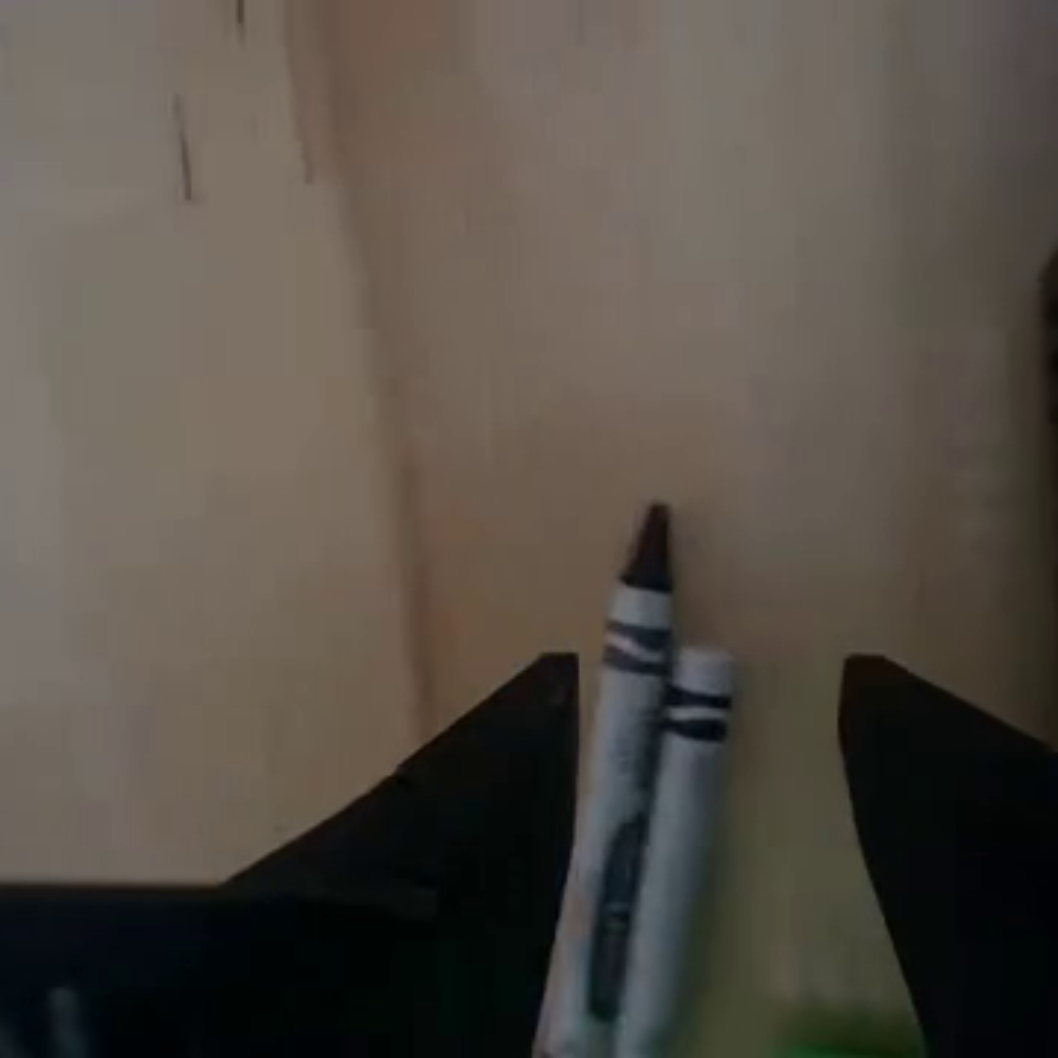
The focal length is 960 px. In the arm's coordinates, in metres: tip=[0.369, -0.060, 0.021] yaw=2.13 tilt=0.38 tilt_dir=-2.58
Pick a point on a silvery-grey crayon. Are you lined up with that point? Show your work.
Silvery-grey crayon: pixel (689, 792)
Where the gripper would land: (708, 684)
Offset right in the picture ≈ -0.002 m
Offset up in the picture ≈ -0.015 m
Picture right, in the arm's axes = (cos(yaw), sin(yaw)) = (cos(2.13), sin(2.13)) = (-0.531, 0.848)
Picture up, in the arm's axes = (-sin(yaw), cos(yaw)) = (-0.848, -0.531)
Move = offset right · picture right + offset up · picture up = -0.002 · (-0.531, 0.848) + (-0.015) · (-0.848, -0.531) = (0.014, 0.006) m
New position = tip + move = (0.369, -0.060) + (0.014, 0.006) = (0.383, -0.054) m
Length of the move = √(0.014² + 0.006²) = 0.015 m
Lined up (within 0.02 m)? 0.015 < 0.02, so yes
